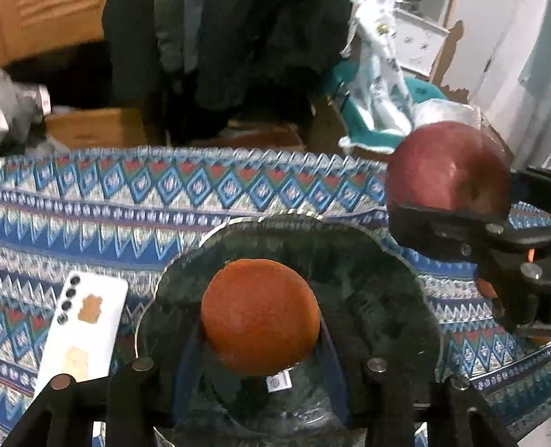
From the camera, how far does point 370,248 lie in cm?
25.2

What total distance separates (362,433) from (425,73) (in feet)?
2.855

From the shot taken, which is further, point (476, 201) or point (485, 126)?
point (485, 126)

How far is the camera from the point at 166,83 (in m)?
0.497

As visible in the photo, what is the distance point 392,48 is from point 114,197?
1.767 ft

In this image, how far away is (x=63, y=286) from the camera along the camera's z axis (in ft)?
0.777

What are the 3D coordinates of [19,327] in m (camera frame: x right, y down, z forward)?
(-0.265, 0.106, 0.195)

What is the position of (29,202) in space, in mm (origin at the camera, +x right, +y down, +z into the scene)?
(-303, -30, 259)

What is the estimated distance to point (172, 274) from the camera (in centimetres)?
23.3

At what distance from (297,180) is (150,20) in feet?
1.305

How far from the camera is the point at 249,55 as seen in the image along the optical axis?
1.508 ft

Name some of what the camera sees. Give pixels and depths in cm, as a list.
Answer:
- plate (391, 289): 23.9 cm

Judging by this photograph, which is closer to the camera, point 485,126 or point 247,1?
point 247,1

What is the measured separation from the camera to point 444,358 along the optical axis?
0.234 m

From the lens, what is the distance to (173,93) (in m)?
0.535

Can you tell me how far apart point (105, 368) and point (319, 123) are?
24.67 inches

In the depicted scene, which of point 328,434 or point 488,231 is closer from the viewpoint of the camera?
point 488,231

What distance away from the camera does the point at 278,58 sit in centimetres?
52.9
